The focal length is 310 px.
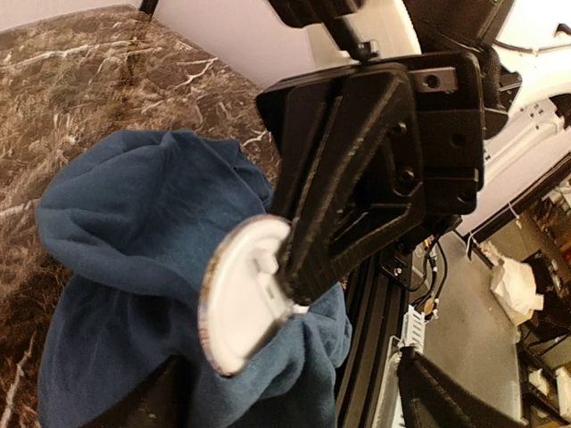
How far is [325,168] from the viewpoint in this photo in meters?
0.089

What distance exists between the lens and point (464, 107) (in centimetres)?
10.4

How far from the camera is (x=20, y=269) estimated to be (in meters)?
0.192

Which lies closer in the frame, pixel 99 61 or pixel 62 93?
pixel 62 93

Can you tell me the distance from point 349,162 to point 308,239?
2.6cm

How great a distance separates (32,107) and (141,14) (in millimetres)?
416

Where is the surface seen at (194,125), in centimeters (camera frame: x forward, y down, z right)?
(41.6, -12.5, -12.4)

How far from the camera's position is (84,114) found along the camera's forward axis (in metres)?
0.319

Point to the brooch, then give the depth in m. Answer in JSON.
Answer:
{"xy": [239, 312], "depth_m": 0.065}

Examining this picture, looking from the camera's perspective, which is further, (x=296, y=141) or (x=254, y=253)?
(x=296, y=141)

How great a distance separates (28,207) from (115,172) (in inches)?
4.81

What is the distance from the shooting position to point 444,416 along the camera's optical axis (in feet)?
0.213

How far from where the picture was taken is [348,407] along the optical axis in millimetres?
275

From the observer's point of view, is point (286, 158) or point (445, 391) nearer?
point (445, 391)

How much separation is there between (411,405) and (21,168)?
0.368m

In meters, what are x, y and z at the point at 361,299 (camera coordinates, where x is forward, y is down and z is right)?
(0.386, 0.115, 0.106)

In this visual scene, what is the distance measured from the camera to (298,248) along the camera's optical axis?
7.9cm

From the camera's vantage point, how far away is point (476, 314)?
526 millimetres
